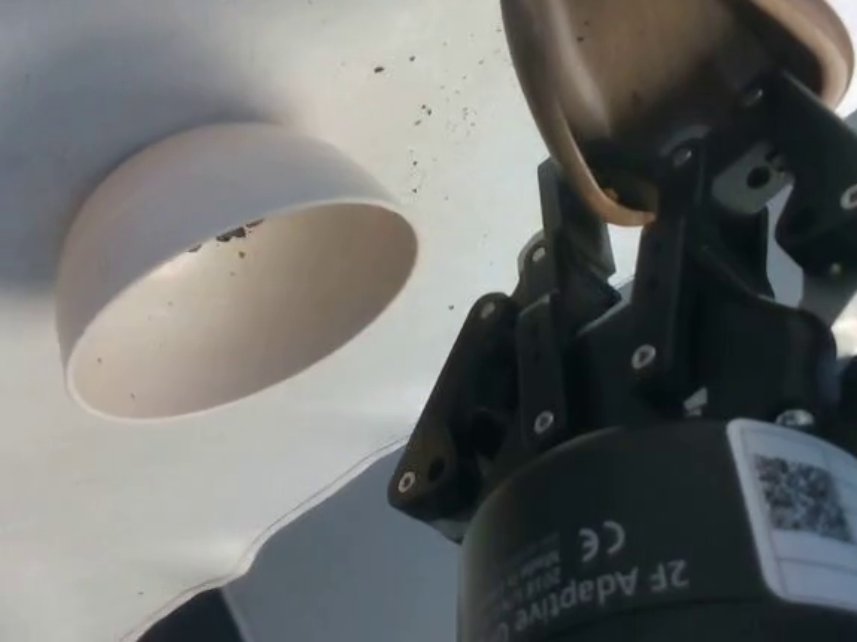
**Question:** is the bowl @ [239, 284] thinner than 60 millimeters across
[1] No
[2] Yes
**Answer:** [1]

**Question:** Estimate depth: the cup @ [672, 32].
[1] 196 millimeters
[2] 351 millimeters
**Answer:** [1]

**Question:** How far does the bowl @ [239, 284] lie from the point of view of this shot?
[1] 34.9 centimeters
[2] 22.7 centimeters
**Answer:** [1]

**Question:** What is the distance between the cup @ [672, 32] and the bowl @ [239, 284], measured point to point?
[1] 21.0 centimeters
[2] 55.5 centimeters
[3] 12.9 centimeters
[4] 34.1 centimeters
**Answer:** [1]

